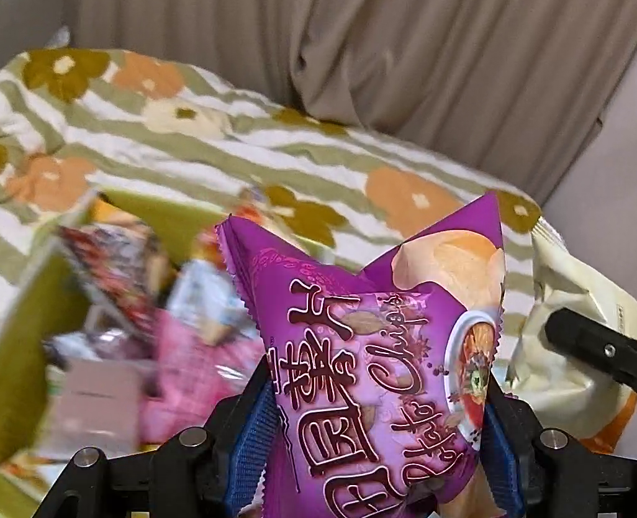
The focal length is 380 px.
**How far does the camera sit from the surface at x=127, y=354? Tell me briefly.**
297 mm from the camera.

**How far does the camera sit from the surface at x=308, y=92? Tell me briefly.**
1115 mm from the camera.

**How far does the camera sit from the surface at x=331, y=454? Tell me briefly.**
85 mm from the camera.

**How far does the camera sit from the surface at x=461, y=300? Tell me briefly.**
98 mm from the camera.

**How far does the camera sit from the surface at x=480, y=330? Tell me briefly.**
93 mm from the camera.

